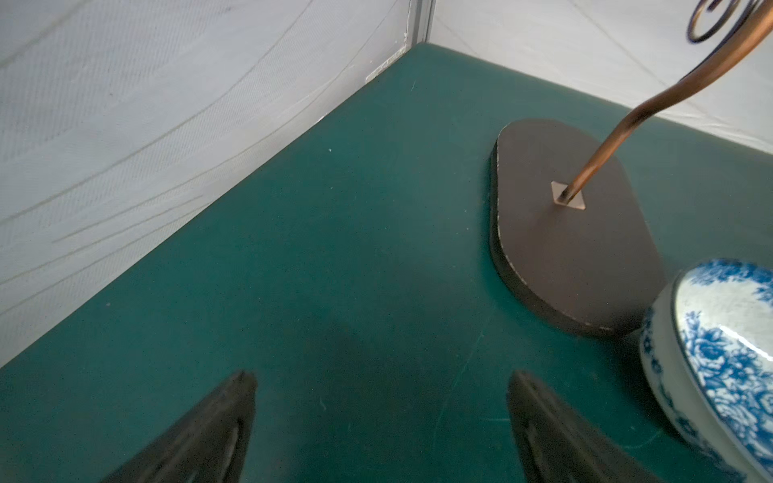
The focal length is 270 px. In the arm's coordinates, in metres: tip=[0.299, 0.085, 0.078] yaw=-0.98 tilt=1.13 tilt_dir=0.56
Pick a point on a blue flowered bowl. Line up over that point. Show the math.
Blue flowered bowl: pixel (693, 356)
Going straight down, the gripper lands at: (376, 412)
Gap right in the image ≈ 0.138 m
Gap up in the image ≈ 0.015 m
Image right, in the arm's axes = (cos(yaw), sin(yaw)) = (cos(-0.98), sin(-0.98)) = (0.557, -0.830)
Image up, in the arm's axes = (-sin(yaw), cos(yaw)) = (0.830, 0.557)
Move = gap right × image right + gap up × image up = 0.138 × (0.557, -0.830) + 0.015 × (0.830, 0.557) = (0.089, -0.106) m
Goal = tip + move = (0.299, 0.085) + (0.089, -0.106) = (0.388, -0.021) m
Distance to move = √(0.089² + (-0.106)²) = 0.138 m
Lined up to begin with (within 0.02 m)? 0.138 ≥ 0.02, so no
